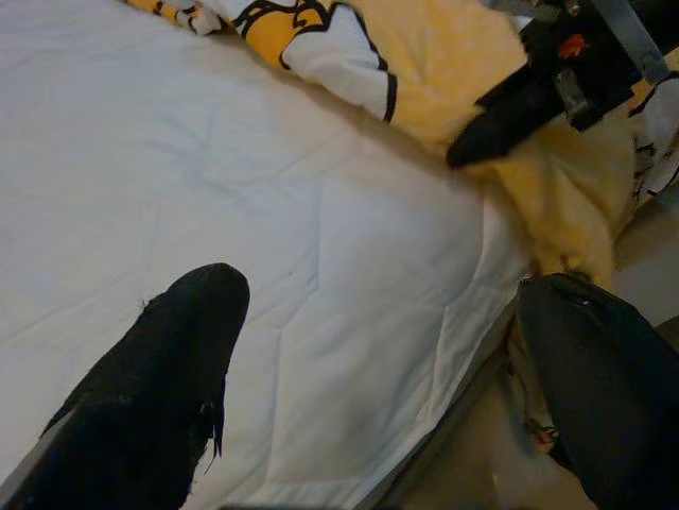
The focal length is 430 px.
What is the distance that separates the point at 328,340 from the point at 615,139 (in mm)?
282

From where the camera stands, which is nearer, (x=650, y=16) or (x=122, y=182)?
(x=650, y=16)

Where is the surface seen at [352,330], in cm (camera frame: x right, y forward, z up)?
(0.6, 26.5, -4.6)

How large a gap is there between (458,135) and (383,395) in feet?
0.585

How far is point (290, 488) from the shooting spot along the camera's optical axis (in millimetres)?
242

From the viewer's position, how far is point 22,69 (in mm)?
439

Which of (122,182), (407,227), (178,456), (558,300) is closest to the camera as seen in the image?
(178,456)

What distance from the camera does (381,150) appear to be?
0.316 m

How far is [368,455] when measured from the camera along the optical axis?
267mm

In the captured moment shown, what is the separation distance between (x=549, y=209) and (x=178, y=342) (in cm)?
31.3

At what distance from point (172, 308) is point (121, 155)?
0.320 metres

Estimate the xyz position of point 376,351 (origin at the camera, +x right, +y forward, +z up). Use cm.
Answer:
(2.1, 26.7, -5.9)

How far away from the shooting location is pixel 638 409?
64mm

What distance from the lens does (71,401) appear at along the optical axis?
0.196ft

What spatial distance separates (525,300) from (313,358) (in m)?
0.173

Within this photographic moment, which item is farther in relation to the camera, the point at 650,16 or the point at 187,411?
the point at 650,16

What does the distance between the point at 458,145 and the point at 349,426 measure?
0.194 metres

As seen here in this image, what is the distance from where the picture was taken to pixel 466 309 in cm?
30.3

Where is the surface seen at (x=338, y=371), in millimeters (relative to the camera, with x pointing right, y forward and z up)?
(-2, 257, -69)

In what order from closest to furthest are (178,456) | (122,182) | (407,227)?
(178,456) → (407,227) → (122,182)

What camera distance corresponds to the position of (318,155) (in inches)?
12.49

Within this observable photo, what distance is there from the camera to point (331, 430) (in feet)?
0.829

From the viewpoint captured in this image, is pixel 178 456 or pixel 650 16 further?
pixel 650 16
